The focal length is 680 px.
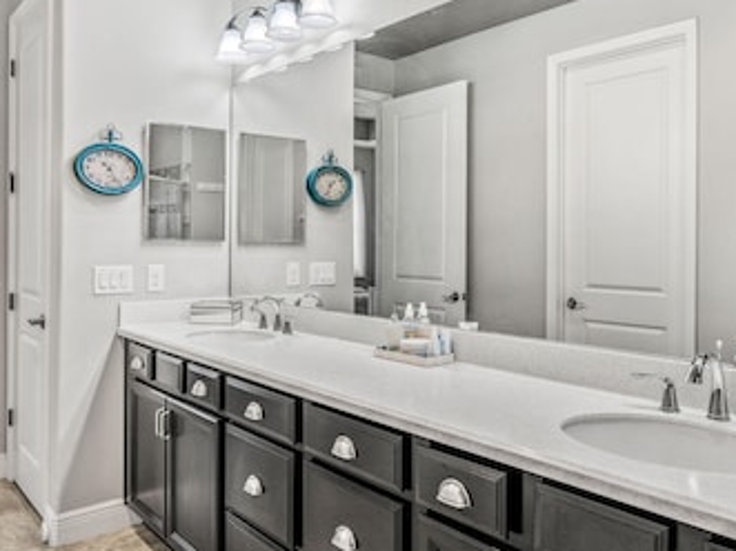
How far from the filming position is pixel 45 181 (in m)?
2.93

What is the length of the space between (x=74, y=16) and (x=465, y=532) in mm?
2532

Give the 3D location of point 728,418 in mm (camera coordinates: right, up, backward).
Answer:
(744, -294, -1423)

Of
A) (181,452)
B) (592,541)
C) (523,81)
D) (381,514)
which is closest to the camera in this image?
(592,541)

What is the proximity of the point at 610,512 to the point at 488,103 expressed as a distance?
49.5 inches

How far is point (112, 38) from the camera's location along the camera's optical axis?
288cm

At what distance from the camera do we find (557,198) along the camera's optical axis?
1.84 metres

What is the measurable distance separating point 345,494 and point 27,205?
2.35m

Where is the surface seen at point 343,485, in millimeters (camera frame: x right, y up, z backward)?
(-59, -509, -1694)

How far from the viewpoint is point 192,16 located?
10.2 feet

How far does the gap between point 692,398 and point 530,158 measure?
2.47 feet

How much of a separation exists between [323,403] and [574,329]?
27.1 inches

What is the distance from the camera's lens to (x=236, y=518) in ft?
7.03

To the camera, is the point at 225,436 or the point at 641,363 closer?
the point at 641,363

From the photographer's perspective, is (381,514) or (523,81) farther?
(523,81)

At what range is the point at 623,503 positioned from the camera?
111 centimetres

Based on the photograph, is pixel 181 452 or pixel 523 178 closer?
pixel 523 178

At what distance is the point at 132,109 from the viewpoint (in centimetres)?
295

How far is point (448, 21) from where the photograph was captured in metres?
2.14

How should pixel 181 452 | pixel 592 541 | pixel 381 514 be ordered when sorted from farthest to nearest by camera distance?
pixel 181 452, pixel 381 514, pixel 592 541

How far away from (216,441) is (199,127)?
5.13 ft

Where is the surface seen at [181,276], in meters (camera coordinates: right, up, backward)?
(-0.85, 0.00, -3.11)

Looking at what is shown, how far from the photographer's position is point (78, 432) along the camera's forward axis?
288 centimetres
